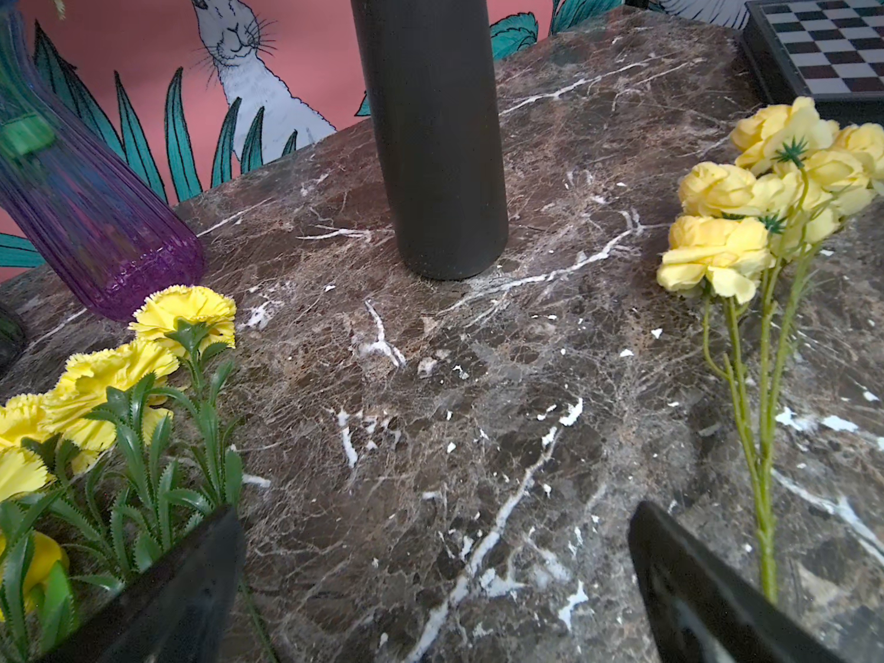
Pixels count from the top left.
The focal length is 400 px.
For the yellow flower at <719, 248> to get to the black cylinder at <420, 12>, it must be dragged across the image to the left.
The way the yellow flower at <719, 248> must go, vertically in the frame, to land at the black cylinder at <420, 12> is up.
